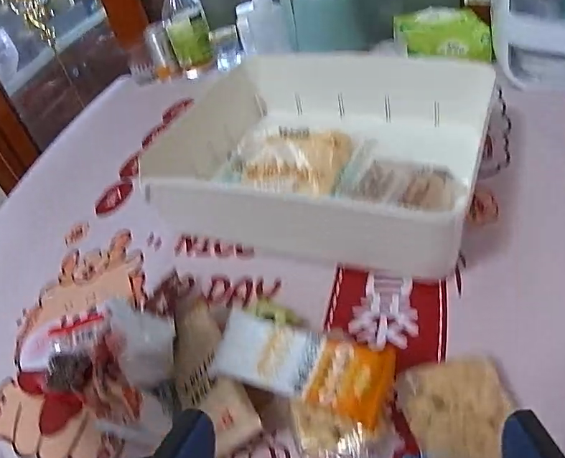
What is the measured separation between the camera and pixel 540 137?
43.9 cm

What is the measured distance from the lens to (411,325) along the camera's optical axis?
1.049 feet

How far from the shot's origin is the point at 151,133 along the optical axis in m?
0.656

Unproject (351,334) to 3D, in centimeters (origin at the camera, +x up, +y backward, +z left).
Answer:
(-8.1, -32.9, -5.3)

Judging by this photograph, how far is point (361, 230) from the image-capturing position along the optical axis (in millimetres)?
320

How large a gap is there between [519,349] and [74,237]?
51.7 cm

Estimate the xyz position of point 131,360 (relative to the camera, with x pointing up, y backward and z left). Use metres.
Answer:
(-0.087, -0.284, 0.108)

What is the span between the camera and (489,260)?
1.118 ft

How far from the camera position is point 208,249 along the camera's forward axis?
438 mm

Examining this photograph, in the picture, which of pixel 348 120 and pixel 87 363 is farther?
pixel 348 120

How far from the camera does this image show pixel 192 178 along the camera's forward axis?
1.613 feet

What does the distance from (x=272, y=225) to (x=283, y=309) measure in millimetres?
71

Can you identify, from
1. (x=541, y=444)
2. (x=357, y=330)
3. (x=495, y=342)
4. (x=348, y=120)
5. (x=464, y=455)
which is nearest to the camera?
(x=541, y=444)

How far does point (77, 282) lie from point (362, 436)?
0.370 meters

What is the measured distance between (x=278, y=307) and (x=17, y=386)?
0.303 m

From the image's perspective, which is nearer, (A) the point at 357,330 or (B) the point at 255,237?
(A) the point at 357,330

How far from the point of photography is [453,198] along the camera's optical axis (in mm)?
374
